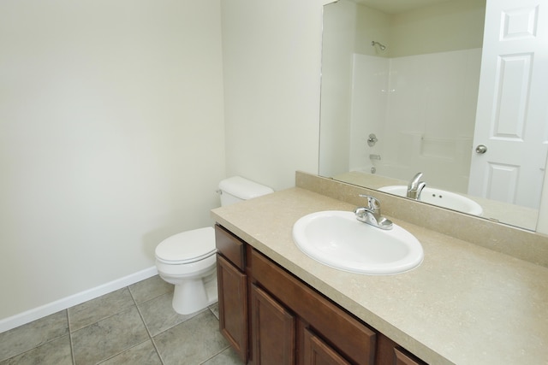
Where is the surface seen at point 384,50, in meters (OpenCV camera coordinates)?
(0.51, -0.61, 1.38)

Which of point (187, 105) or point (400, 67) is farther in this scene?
point (187, 105)

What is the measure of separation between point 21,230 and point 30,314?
0.56m

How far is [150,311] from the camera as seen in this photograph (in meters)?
2.00

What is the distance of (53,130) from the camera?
1.83 m

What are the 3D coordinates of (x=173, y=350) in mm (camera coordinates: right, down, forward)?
(-566, 944, 1687)

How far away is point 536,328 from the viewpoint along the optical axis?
0.69 m

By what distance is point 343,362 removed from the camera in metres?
0.87

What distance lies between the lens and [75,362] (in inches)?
63.2

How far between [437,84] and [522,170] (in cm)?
44

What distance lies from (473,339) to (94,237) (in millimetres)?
2224

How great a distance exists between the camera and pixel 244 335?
1361 mm

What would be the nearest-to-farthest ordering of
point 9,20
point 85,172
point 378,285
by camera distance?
point 378,285, point 9,20, point 85,172

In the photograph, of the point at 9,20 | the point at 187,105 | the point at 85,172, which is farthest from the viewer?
the point at 187,105

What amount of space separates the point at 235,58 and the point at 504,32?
1.72 metres

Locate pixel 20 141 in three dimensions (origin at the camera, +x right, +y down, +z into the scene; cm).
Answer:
(-147, -24, 174)

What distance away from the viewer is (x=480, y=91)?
1074 mm

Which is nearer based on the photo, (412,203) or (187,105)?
(412,203)

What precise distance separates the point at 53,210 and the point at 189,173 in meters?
0.93

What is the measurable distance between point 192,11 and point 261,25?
63 centimetres

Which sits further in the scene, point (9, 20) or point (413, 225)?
point (9, 20)

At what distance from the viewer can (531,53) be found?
0.95 metres

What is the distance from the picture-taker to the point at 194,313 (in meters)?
1.98
